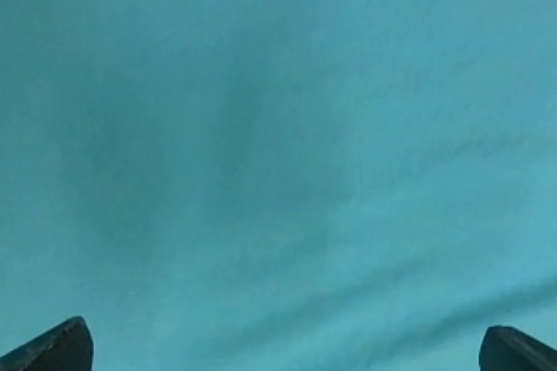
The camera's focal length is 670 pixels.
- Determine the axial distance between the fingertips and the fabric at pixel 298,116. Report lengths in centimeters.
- Close to 8.9 centimeters.
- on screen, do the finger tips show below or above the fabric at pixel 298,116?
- The finger tips appear below the fabric at pixel 298,116 in the photo.
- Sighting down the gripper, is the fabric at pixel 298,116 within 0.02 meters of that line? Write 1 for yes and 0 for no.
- 1
